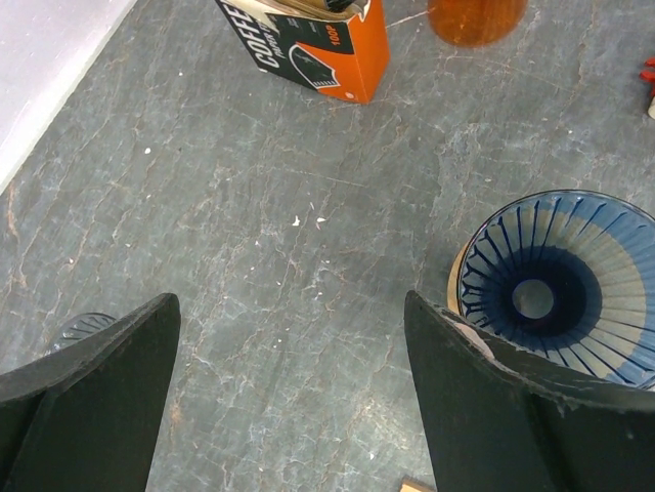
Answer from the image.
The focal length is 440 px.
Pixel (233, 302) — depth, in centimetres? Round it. 45cm
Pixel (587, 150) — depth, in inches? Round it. 16in
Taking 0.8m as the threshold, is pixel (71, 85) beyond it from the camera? Nope
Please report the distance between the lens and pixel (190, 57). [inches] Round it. 20in
